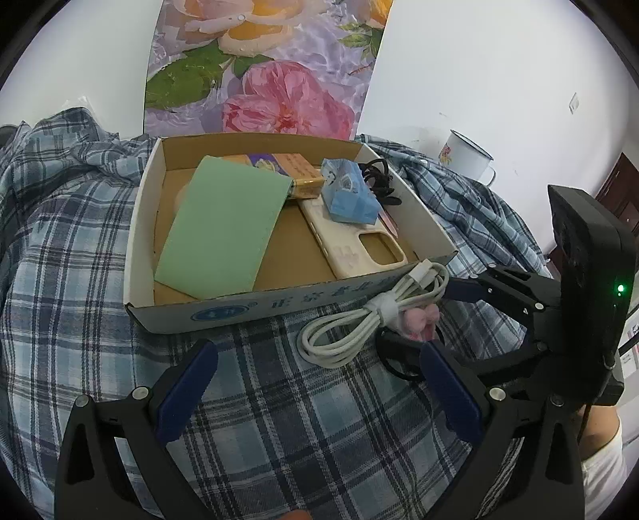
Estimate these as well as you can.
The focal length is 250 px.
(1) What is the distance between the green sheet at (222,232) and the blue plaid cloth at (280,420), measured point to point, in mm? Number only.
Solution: 115
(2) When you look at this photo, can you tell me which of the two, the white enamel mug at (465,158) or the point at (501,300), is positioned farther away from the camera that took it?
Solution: white enamel mug at (465,158)
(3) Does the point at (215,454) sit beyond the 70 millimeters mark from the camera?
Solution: yep
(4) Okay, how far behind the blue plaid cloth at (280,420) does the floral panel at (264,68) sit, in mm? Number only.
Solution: 103
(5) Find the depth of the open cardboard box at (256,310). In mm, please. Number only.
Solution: 129
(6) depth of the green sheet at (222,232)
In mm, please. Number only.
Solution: 144
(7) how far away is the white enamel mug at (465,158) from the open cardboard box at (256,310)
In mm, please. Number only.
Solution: 440
